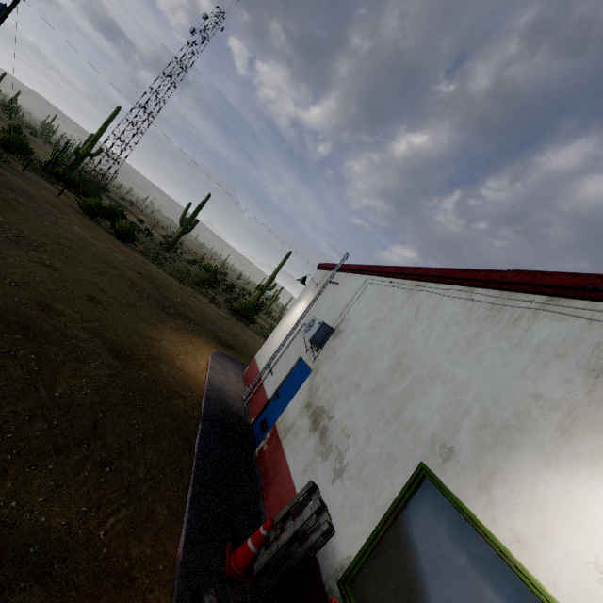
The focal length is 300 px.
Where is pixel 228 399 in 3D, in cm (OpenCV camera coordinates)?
(-200, 270, 827)

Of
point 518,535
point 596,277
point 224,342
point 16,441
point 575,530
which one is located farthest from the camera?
point 224,342

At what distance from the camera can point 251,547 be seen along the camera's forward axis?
3783 millimetres

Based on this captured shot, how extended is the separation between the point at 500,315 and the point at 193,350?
9018 millimetres

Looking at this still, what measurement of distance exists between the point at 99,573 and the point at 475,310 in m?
4.97

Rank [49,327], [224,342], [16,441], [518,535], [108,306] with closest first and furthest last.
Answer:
[518,535], [16,441], [49,327], [108,306], [224,342]

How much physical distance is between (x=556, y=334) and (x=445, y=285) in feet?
6.36

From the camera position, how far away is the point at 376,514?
337cm

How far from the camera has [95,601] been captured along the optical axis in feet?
8.57

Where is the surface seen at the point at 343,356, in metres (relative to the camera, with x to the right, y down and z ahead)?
(0.84, 1.10, 6.02)

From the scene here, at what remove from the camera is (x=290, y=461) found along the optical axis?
5.34 m

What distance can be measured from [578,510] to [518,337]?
1614mm

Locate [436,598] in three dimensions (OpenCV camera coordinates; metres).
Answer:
(1.13, 2.49, 2.53)

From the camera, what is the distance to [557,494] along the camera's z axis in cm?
227

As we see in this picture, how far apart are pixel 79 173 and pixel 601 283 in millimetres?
97753

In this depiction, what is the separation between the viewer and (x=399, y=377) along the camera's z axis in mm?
4387

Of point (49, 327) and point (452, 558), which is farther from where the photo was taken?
point (49, 327)

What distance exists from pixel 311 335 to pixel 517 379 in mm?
4317

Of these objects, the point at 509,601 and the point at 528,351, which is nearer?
the point at 509,601

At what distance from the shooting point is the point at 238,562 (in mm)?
3752

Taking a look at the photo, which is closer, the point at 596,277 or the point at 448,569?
the point at 448,569

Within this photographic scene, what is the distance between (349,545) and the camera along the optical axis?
11.2ft

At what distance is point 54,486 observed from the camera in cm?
325
